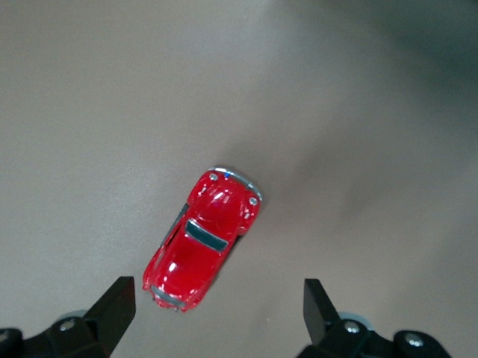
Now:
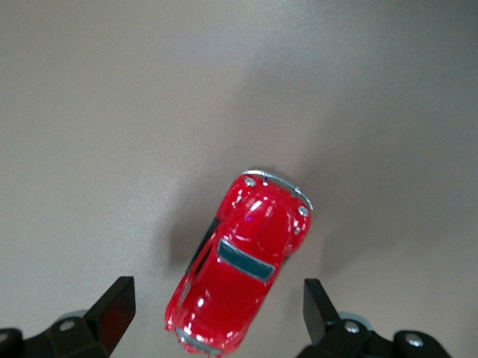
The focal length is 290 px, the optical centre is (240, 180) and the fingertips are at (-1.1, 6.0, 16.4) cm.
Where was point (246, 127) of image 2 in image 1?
[215, 132]
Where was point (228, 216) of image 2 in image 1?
[195, 203]
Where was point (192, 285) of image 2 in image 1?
[164, 254]
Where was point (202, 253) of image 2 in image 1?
[173, 230]
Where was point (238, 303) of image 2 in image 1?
[199, 268]
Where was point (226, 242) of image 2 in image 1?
[192, 222]
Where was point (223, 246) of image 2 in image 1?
[189, 225]
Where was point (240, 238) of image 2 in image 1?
[203, 219]
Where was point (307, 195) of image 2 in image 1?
[258, 188]
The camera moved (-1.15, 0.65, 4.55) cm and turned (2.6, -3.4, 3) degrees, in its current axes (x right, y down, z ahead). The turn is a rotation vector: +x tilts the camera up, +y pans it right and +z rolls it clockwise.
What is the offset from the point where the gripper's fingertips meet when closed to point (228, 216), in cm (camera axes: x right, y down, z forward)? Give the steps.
In image 1: (195, 203)
Lens distortion: small
Without the rotation = (195, 203) rotated by (-2.6, 3.4, -3) degrees = (214, 218)
Disparity in x = 214 - 228 = -14 px
Pixels from centre = 214 - 240 = -26 px
Depth = (focal length * move right - pixels from centre * move ahead) / disparity = (290 * (-1.15) - (-26) * 4.55) / (-14) = (-333.5 - (-118.3)) / (-14) = -215.2 / (-14) = 15.4 cm
Right of the camera = (x - centre x) * depth / focal length = (228 - 240) * 15.4 / 290 = -0.6 cm
Down from the camera = (y - centre y) * depth / focal length = (216 - 180) * 15.4 / 290 = 1.9 cm
From the fingertips = (right, down, depth) - fingertips = (-0.6, 1.9, 15.4) - (-1.1, 6.0, 16.4) = (0.5, -4.1, -1.0) cm
Would the fingertips close on that exact spot? no
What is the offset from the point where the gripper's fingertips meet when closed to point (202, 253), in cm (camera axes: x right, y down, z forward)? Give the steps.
In image 1: (173, 230)
Lens distortion: small
Without the rotation = (173, 230) rotated by (-2.6, 3.4, -3) degrees = (193, 246)
Disparity in x = 193 - 202 = -9 px, too small to triangulate
Estimated depth ≈ 15.5 cm
Right of the camera = (x - centre x) * depth / focal length = (202 - 240) * 15.5 / 290 = -2.0 cm
Down from the camera = (y - centre y) * depth / focal length = (253 - 180) * 15.5 / 290 = 3.9 cm
From the fingertips = (right, down, depth) - fingertips = (-2.0, 3.9, 15.5) - (-1.1, 6.0, 16.4) = (-0.9, -2.1, -0.9) cm
Would the fingertips close on that exact spot? no
